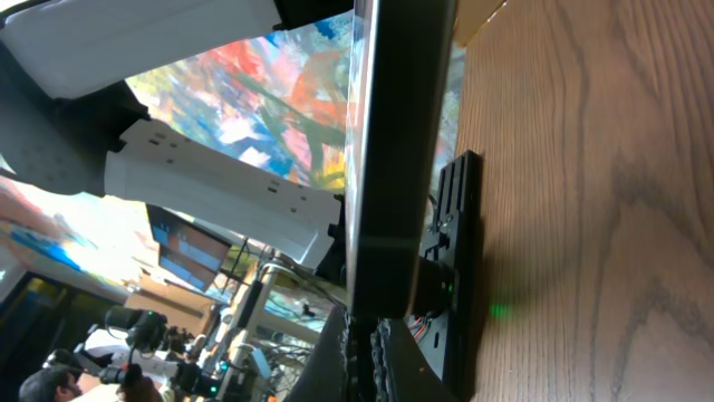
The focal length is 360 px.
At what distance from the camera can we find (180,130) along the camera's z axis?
4.169 ft

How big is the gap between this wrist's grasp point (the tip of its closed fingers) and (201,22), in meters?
0.206

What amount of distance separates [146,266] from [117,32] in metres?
3.072

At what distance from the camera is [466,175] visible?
471 mm

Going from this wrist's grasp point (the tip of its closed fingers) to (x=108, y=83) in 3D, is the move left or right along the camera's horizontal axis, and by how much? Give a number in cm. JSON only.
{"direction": "left", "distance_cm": 16.6}

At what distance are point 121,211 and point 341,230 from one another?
7.330 feet

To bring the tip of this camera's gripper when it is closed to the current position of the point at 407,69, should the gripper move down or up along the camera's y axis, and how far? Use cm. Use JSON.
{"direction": "up", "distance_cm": 4.9}

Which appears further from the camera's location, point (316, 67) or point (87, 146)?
point (316, 67)

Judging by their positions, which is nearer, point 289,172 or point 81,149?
point 81,149

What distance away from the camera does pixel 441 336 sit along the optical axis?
358mm

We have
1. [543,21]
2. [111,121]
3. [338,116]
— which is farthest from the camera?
[338,116]

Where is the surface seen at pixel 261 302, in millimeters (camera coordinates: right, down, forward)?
(-365, 407, 1432)

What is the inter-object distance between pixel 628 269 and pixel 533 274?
0.081 m

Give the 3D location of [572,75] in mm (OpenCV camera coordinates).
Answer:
(245, -139, 402)

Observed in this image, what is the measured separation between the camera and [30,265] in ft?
12.463

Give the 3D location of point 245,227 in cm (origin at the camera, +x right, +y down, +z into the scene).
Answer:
(-9.5, 2.5, 31.8)

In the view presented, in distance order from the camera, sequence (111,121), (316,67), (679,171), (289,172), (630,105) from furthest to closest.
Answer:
1. (289,172)
2. (316,67)
3. (630,105)
4. (111,121)
5. (679,171)

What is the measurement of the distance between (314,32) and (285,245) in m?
0.681

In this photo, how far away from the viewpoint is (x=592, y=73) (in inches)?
14.74

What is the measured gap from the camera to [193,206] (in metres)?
0.307

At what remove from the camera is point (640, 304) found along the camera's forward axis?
0.237 meters

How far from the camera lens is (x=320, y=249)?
1.055 feet

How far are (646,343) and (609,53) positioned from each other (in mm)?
289

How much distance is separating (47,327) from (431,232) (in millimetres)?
4709

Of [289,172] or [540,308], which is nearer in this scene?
[540,308]

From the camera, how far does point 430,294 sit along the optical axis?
0.372 meters

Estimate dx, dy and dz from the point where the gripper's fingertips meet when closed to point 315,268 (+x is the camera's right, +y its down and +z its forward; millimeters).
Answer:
(-34, 27, 231)
